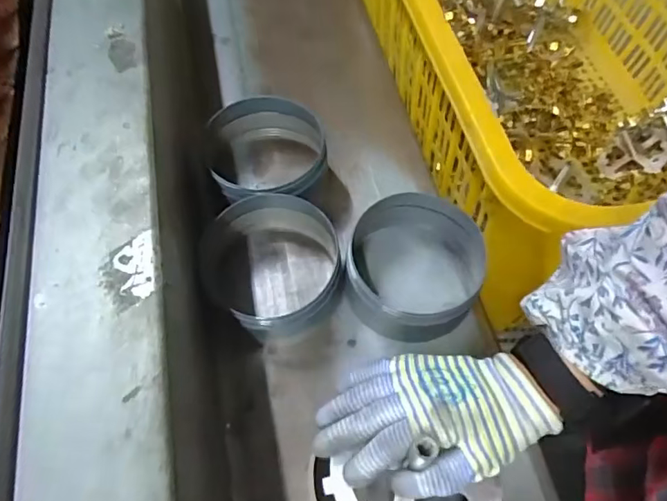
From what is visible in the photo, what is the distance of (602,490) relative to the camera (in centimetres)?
54.6

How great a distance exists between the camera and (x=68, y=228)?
35.6 centimetres

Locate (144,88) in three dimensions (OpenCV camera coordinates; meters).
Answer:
(-0.156, -0.134, 0.417)

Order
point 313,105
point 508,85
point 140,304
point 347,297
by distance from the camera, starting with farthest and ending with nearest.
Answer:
point 508,85
point 313,105
point 347,297
point 140,304

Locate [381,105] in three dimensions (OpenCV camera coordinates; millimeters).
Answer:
(69, -207, 721)

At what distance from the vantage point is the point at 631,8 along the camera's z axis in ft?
3.239

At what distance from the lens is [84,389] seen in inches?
11.69

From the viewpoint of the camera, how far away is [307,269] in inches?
21.43

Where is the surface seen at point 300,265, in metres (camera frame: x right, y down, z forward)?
(-0.035, 0.016, 0.544)

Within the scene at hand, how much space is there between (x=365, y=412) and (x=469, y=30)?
0.892 meters

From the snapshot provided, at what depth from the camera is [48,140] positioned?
0.394 metres

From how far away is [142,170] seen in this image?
37.9 cm

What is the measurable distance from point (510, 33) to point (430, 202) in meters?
0.724

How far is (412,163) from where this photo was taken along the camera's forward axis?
666 mm

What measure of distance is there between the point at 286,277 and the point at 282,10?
1.470ft

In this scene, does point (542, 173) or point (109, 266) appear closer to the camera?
point (109, 266)

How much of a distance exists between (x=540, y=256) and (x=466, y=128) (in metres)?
0.184

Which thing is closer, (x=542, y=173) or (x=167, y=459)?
(x=167, y=459)

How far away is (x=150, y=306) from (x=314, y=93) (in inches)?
17.76

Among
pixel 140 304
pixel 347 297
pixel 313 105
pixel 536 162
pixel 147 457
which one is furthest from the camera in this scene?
pixel 536 162

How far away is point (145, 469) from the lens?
0.278 m

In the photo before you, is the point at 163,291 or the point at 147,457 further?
the point at 163,291

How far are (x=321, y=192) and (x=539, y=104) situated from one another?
1.740 ft
